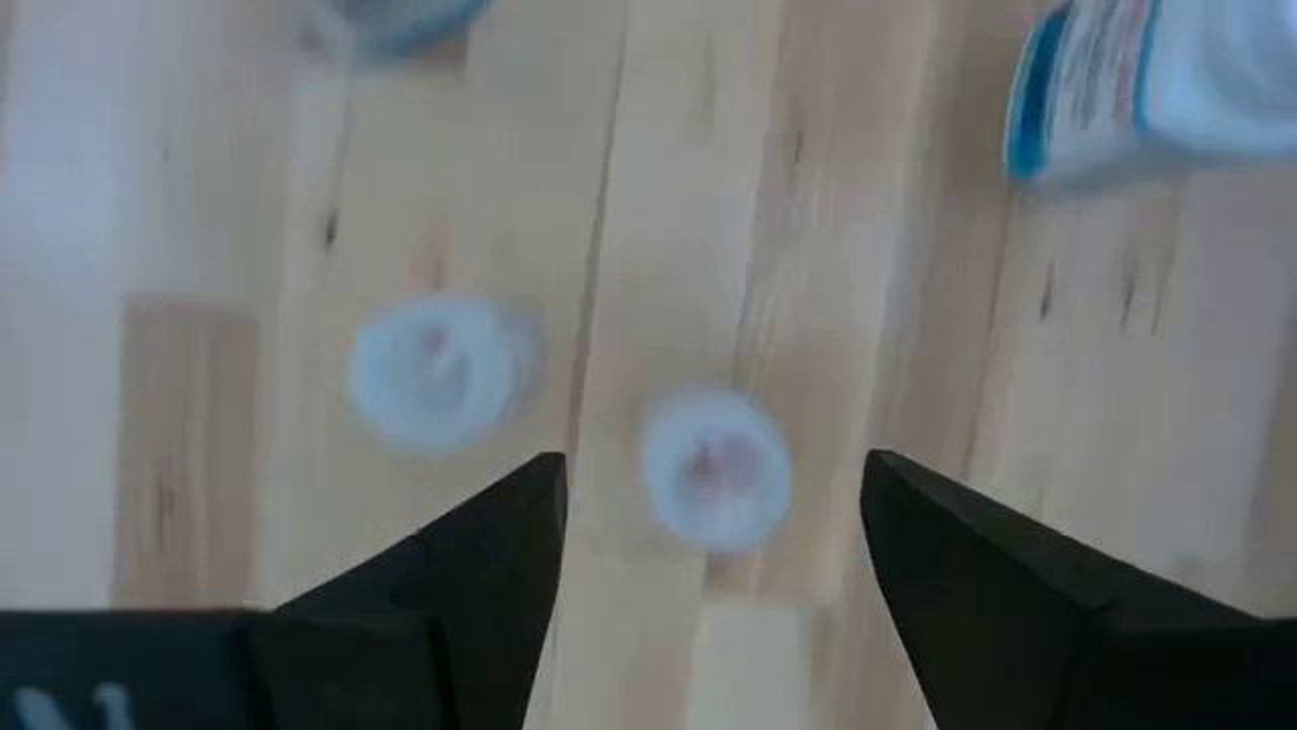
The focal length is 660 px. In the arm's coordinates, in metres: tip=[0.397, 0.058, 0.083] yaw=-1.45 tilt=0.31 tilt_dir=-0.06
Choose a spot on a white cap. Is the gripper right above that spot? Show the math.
White cap: at (718, 465)
Going straight down, the gripper lands at: (694, 455)
Offset right in the image ≈ 0.005 m
Offset up in the image ≈ -0.003 m
Image right, in the arm's axes = (cos(yaw), sin(yaw)) = (cos(-1.45), sin(-1.45)) = (0.121, -0.993)
Image up, in the arm's axes = (-sin(yaw), cos(yaw)) = (0.993, 0.121)
Move = offset right · image right + offset up · image up = 0.005 · (0.121, -0.993) + (-0.003) · (0.993, 0.121) = (-0.002, -0.005) m
New position = tip + move = (0.397, 0.058) + (-0.002, -0.005) = (0.395, 0.053) m
Length of the move = √((-0.002)² + (-0.005)²) = 0.005 m
Lined up (within 0.02 m)? 0.005 < 0.02, so yes
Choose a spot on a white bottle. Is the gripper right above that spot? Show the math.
White bottle: at (1156, 88)
Going straight down, the gripper lands at: (694, 455)
Offset right in the image ≈ 0.097 m
Offset up in the image ≈ 0.077 m
Image right, in the arm's axes = (cos(yaw), sin(yaw)) = (cos(-1.45), sin(-1.45)) = (0.121, -0.993)
Image up, in the arm's axes = (-sin(yaw), cos(yaw)) = (0.993, 0.121)
Move = offset right · image right + offset up · image up = 0.097 · (0.121, -0.993) + 0.077 · (0.993, 0.121) = (0.088, -0.087) m
New position = tip + move = (0.397, 0.058) + (0.088, -0.087) = (0.485, -0.029) m
Length of the move = √(0.088² + (-0.087)²) = 0.124 m
Lined up (within 0.02 m)? 0.124 ≥ 0.02, so no
